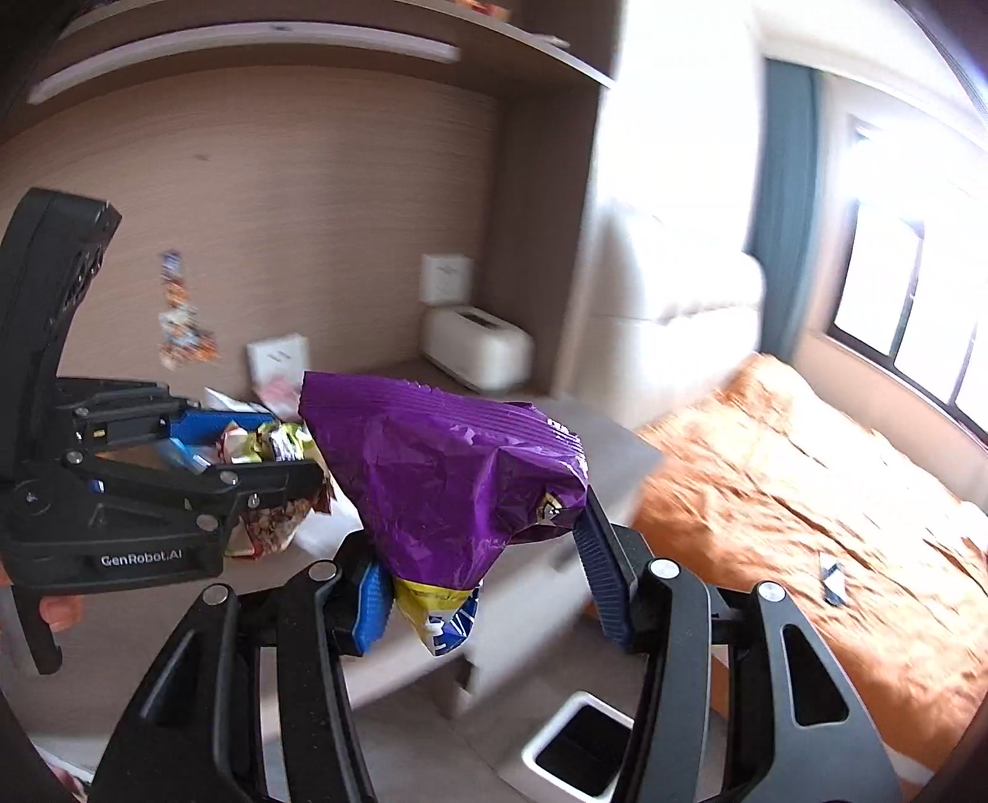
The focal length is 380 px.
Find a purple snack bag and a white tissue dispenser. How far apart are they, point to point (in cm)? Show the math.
Purple snack bag: pixel (447, 478), depth ≈ 8.6 cm
White tissue dispenser: pixel (485, 353), depth ≈ 55.6 cm
Gap in the image plane ≈ 9.5 cm
Depth gap = 55.6 − 8.6 = 47.0 cm
Total distance = √(gap in the image plane² + depth gap²) = √(9.5² + 47.0²) = 48.0 cm
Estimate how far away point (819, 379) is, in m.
1.661
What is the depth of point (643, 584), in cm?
7.4
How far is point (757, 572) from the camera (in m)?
0.618
